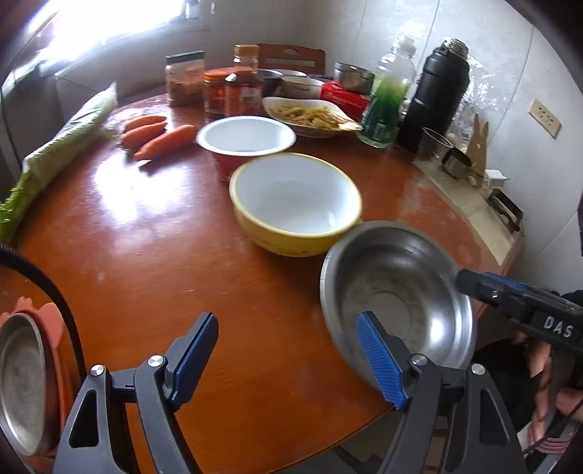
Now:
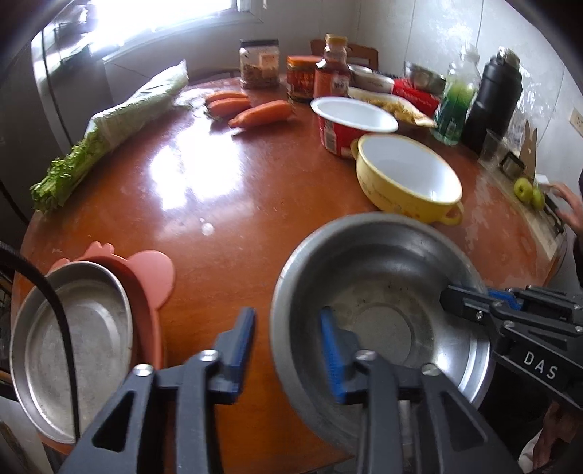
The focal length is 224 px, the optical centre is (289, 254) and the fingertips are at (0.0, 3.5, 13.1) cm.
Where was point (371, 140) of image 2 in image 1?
[255, 167]
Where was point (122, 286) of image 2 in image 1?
[39, 331]
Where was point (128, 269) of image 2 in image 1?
[38, 318]
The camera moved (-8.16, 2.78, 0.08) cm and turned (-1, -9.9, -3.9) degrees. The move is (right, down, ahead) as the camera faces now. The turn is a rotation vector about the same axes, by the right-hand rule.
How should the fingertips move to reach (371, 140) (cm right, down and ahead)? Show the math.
Match in image 1: (255, 167)
Lens distortion: too large to triangulate
Depth ≈ 19.8 cm
Right of the camera ≈ 8.5 cm
Down from the camera ≈ -11.8 cm
From the fingertips = (right, down, depth) − fingertips = (8.5, -11.8, 19.8) − (0.0, 3.5, 13.1) = (8.5, -15.3, 6.7) cm
Is that point where the fingertips would close? no
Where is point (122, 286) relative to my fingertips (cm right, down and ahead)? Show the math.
Match in image 1: (39, 331)
Lens distortion: too large to triangulate
Depth ≈ 11.6 cm
Right of the camera ≈ -10.9 cm
Down from the camera ≈ 2.1 cm
From the fingertips = (right, down, depth) − fingertips = (-10.9, 2.1, 11.6) − (0.0, 3.5, 13.1) = (-10.9, -1.4, -1.5) cm
Is that point where the fingertips would close? no
